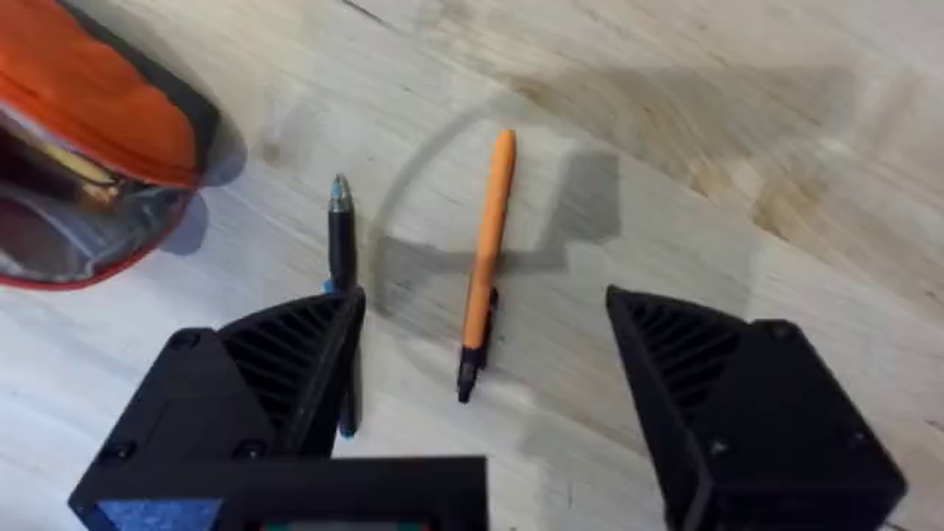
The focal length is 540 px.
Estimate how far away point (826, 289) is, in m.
0.268
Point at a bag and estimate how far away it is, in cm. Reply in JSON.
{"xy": [106, 124], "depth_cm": 20.9}
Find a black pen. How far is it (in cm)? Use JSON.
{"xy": [342, 236], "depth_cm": 27.6}
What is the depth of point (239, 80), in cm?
27.1
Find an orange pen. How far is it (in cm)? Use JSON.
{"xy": [483, 295], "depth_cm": 27.6}
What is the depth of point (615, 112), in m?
0.258
